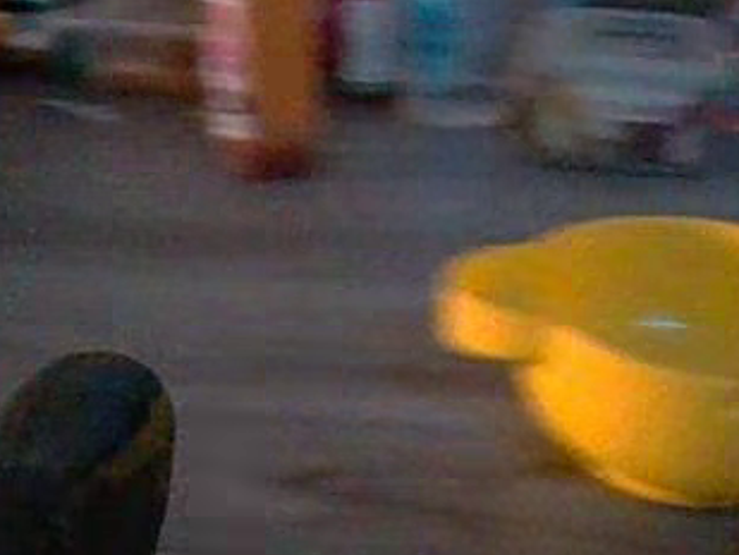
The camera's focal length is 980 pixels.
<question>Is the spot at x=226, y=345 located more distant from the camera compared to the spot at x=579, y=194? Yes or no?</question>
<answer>no</answer>
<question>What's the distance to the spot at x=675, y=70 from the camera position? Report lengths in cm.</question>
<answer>47.4 centimeters</answer>
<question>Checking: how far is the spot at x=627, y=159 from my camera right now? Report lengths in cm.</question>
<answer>49.6 centimeters</answer>
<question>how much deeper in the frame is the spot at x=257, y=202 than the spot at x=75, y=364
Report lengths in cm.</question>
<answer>37.1 centimeters</answer>
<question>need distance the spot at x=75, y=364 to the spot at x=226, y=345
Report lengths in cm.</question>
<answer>24.9 centimeters</answer>
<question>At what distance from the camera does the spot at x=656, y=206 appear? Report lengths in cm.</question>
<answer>46.3 centimeters</answer>
